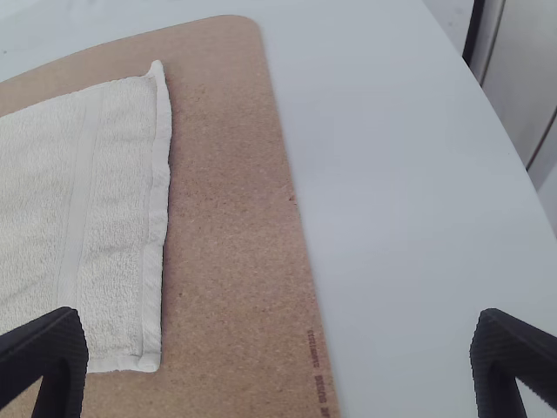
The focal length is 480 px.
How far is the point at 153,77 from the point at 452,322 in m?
0.322

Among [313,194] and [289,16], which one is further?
[289,16]

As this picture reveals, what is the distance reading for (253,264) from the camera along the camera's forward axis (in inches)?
12.16

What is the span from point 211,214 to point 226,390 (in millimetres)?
123

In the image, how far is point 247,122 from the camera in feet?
1.211

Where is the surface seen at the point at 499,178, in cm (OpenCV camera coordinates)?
(16.3, -3.1, 32.9)

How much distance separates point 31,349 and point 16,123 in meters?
0.411

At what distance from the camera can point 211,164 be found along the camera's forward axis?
1.153ft

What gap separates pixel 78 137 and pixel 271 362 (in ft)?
0.833

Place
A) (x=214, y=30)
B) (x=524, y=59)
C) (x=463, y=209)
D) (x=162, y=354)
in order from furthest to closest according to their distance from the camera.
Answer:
(x=524, y=59), (x=214, y=30), (x=463, y=209), (x=162, y=354)

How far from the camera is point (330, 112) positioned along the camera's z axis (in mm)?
370

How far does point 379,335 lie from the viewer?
28.1 cm

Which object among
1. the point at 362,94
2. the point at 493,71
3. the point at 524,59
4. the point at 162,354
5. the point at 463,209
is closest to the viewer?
the point at 162,354

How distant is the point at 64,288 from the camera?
0.988 ft

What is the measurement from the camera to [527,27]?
2.177ft

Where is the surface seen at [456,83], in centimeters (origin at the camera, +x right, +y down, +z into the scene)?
(15.0, -12.0, 38.1)

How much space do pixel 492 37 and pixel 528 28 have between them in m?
0.135

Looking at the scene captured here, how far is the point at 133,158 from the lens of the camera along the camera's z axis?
1.170 feet

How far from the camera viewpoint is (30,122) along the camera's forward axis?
395 millimetres

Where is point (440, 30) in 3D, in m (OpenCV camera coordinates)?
(0.155, -0.189, 0.420)

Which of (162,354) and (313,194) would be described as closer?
(162,354)

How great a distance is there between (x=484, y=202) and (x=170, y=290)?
22.7 centimetres

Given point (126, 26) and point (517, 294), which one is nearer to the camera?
point (517, 294)
